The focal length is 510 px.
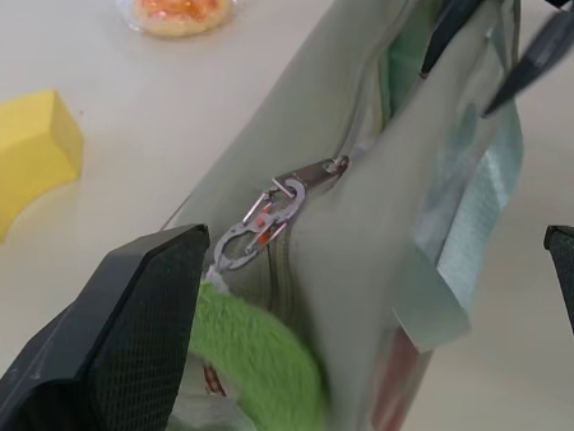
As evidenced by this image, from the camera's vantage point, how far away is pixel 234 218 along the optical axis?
0.157m

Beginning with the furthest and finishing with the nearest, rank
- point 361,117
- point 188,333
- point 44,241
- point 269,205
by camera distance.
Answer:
1. point 44,241
2. point 361,117
3. point 269,205
4. point 188,333

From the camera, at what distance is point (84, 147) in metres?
0.404

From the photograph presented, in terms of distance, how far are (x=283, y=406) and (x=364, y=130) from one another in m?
0.106

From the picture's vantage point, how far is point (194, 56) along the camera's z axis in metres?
0.459

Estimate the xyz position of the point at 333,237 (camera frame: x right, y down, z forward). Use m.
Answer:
(0.013, 0.006, 0.137)

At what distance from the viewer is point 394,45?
0.211 metres

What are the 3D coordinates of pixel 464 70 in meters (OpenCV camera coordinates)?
(0.068, -0.055, 0.186)

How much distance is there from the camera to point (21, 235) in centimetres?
35.9

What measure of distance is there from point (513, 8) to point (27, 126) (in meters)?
0.312

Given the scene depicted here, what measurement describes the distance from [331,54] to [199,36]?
31.1 cm

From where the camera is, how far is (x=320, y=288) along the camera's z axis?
0.134 meters

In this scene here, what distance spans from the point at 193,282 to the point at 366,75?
0.133 metres

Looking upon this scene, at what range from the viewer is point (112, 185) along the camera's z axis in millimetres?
378

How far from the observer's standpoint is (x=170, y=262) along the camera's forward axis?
84 mm

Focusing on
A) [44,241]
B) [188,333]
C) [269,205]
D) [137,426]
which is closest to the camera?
[137,426]

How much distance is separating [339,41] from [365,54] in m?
0.012

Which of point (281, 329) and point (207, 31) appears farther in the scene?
point (207, 31)

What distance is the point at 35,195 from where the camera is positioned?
374mm

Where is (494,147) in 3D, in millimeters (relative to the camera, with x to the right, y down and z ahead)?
(91, -30, 214)

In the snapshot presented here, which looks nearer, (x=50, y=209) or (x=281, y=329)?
(x=281, y=329)

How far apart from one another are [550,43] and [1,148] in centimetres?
33.1

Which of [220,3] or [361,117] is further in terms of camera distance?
[220,3]
